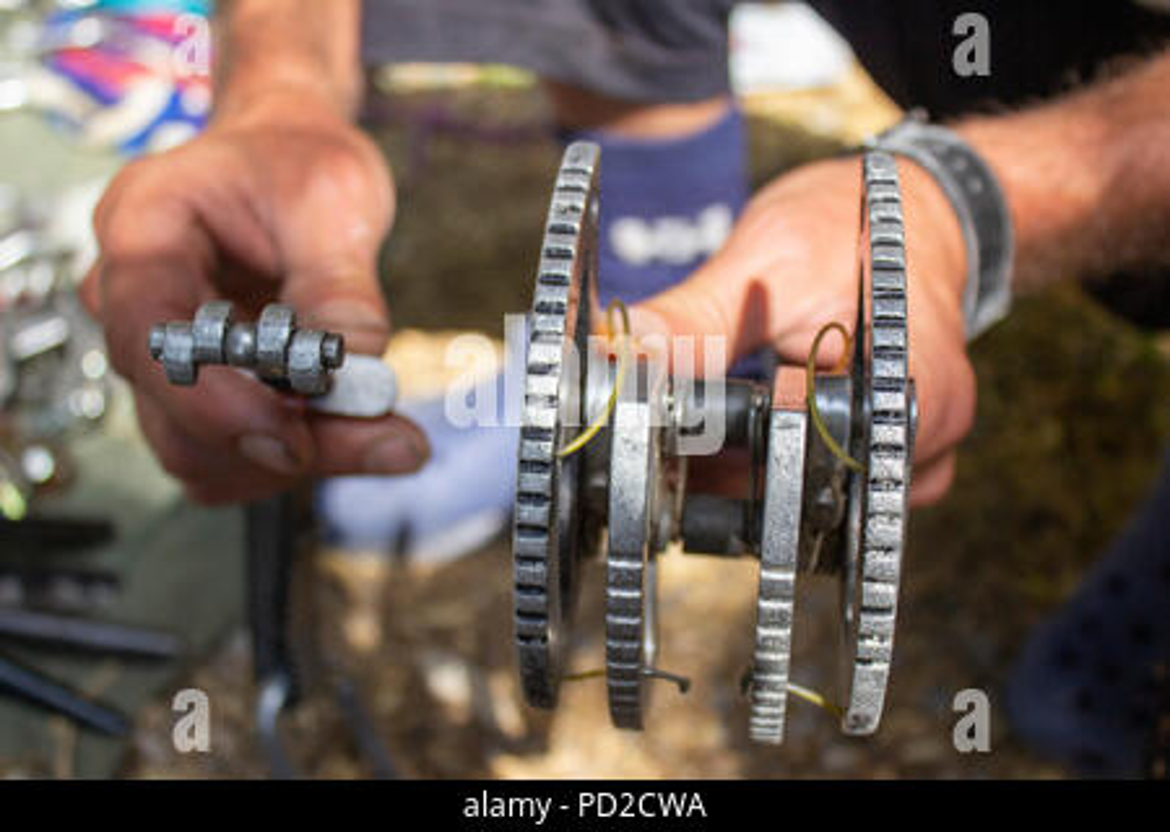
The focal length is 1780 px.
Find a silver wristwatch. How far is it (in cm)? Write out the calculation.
Position in the image: (968, 209)
Edges: (919, 113), (1007, 313)
Span in pixels = sqrt((1007 - 919)**2 + (313 - 113)**2) = 219 px
Physical span ~ 6.5 cm
Depth = focal length * physical span / span in pixels = 1780 * 6.5 / 219 = 52.8 cm
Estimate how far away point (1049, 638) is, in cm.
66.1
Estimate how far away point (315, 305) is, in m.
0.531
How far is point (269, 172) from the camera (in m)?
0.563
